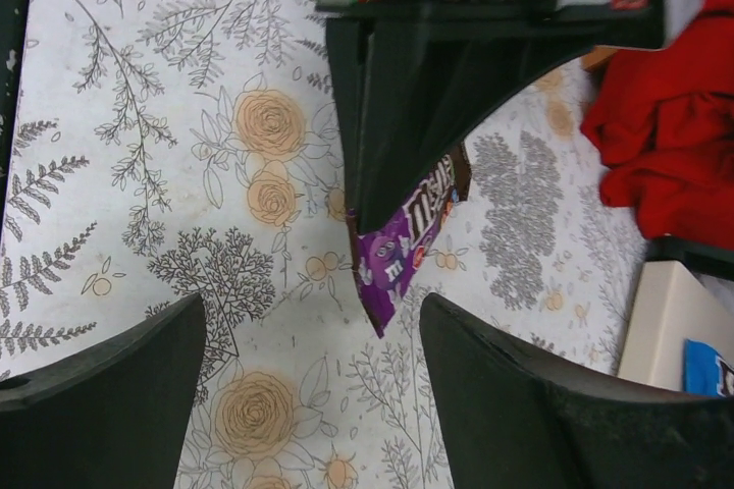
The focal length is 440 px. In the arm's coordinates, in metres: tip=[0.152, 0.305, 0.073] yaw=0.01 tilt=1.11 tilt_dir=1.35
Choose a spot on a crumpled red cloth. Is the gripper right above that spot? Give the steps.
Crumpled red cloth: pixel (663, 153)
Where the gripper would land: (252, 313)
Error right in the image ≈ 0.298 m
Error up in the image ≈ 0.118 m
Image right, in the arm's axes = (cos(yaw), sin(yaw)) = (cos(0.01), sin(0.01)) = (1.000, 0.010)
Image up, in the arm's axes = (-sin(yaw), cos(yaw)) = (-0.010, 1.000)
Move = error right × image right + error up × image up = 0.298 × (1.000, 0.010) + 0.118 × (-0.010, 1.000) = (0.297, 0.121) m
Goal = tip + move = (0.152, 0.305) + (0.297, 0.121) = (0.449, 0.426) m
Distance to move = √(0.297² + 0.121²) = 0.321 m
Lined up (within 0.02 m)? 0.321 ≥ 0.02, so no
